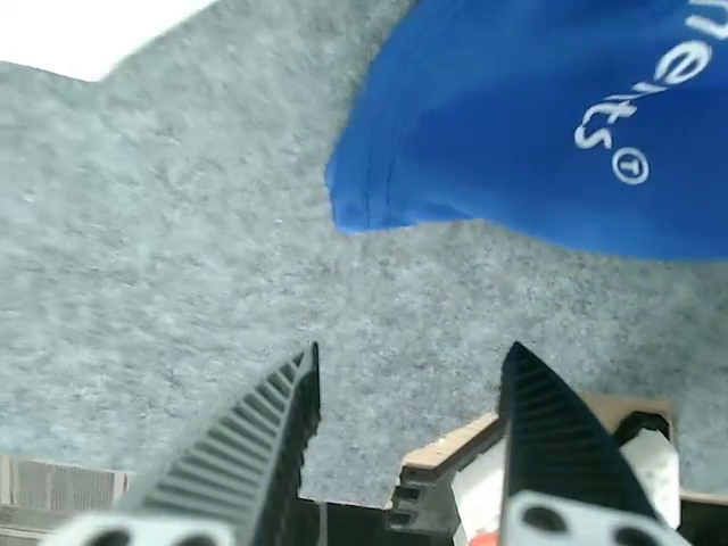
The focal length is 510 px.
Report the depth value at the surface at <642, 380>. 0.226 meters
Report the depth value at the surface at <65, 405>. 0.213 meters
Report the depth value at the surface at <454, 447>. 0.241 meters
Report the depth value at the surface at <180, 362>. 0.208 meters
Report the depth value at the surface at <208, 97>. 0.167 meters
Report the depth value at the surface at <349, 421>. 0.226 meters
